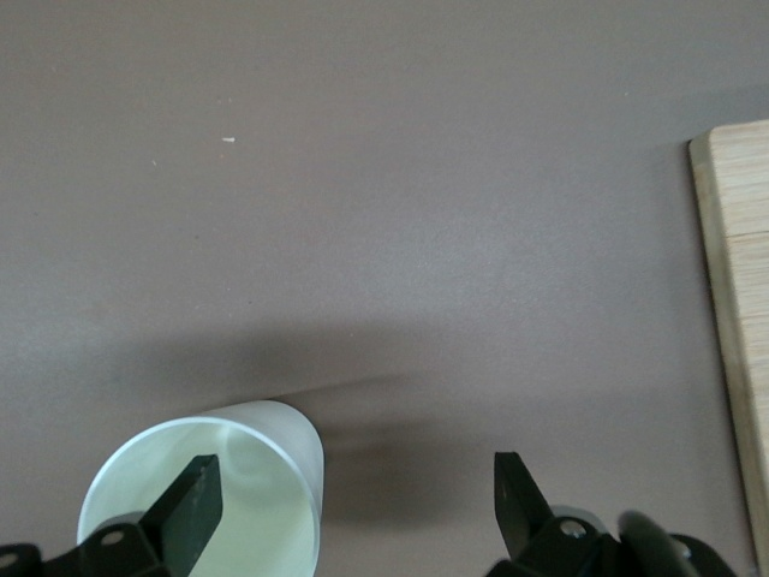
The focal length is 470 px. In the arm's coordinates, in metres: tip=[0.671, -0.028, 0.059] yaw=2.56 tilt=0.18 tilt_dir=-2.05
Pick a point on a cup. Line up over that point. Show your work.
Cup: at (278, 446)
Where the gripper would land: (366, 423)
Offset right in the image ≈ -0.024 m
Offset up in the image ≈ 0.009 m (measured parallel to the ground, though from here the point appears below the landing spot)
Image right, in the arm's axes = (cos(yaw), sin(yaw)) = (cos(2.56), sin(2.56)) = (-0.836, 0.549)
Image up, in the arm's axes = (-sin(yaw), cos(yaw)) = (-0.549, -0.836)
Move = offset right × image right + offset up × image up = -0.024 × (-0.836, 0.549) + 0.009 × (-0.549, -0.836) = (0.015, -0.021) m
Target = tip + move = (0.671, -0.028) + (0.015, -0.021) = (0.686, -0.049) m
Length of the move = √(0.015² + (-0.021)²) = 0.026 m
Lined up already (within 0.02 m)? 0.026 ≥ 0.02, so no
